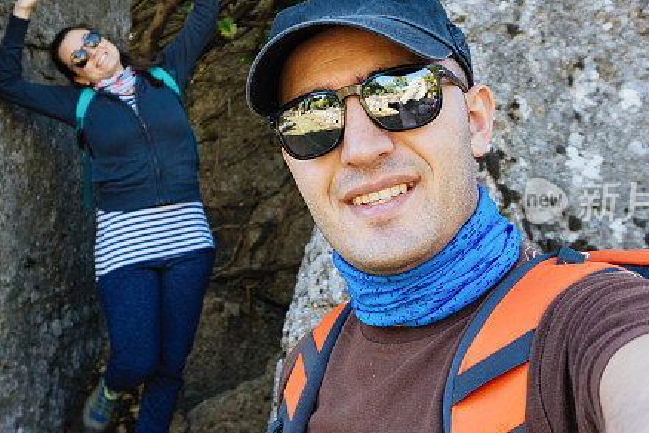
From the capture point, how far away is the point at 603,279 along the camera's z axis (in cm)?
99

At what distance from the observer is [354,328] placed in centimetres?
144

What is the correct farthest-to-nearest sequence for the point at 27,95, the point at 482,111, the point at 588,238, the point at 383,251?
the point at 27,95 → the point at 588,238 → the point at 482,111 → the point at 383,251

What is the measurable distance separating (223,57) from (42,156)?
2140mm

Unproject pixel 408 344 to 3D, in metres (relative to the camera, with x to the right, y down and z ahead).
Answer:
(0.14, 0.22, 1.22)

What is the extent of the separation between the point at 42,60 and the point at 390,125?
2.28 m

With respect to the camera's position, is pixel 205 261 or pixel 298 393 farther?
pixel 205 261

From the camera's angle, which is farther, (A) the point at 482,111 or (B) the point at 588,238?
(B) the point at 588,238

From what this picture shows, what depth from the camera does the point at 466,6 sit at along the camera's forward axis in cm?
237

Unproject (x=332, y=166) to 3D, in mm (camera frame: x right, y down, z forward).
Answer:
(13, -97, 1327)

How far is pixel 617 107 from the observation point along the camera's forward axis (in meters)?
2.17

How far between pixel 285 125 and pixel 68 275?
2.12 meters

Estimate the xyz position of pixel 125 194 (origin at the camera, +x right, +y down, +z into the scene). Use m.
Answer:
(-0.85, -0.09, 2.84)

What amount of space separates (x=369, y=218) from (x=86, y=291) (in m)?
2.39

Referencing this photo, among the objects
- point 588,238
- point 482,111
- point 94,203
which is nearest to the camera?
point 482,111

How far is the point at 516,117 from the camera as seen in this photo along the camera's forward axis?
2232mm

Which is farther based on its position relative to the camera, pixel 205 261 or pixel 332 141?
pixel 205 261

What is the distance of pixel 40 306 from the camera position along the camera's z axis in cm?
286

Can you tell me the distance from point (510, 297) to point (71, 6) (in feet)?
9.12

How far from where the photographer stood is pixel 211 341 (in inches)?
176

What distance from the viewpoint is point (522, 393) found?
3.11 feet

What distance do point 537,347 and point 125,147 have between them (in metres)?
2.22

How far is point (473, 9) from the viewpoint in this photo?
93.0 inches
